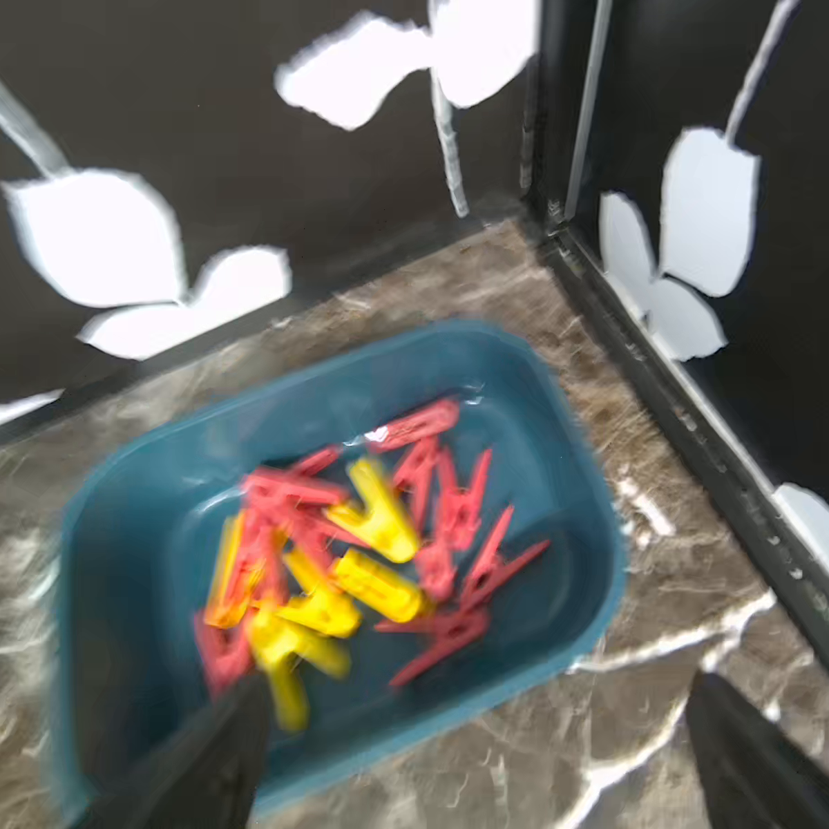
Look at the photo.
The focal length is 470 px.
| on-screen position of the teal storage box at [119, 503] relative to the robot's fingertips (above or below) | Above |
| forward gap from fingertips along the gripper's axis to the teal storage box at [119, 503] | 13.3 cm |
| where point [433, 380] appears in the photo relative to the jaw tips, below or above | Above |
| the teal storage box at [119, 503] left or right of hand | Left |
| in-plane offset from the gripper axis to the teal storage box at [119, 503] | 18.4 cm to the left / 5.2 cm down |
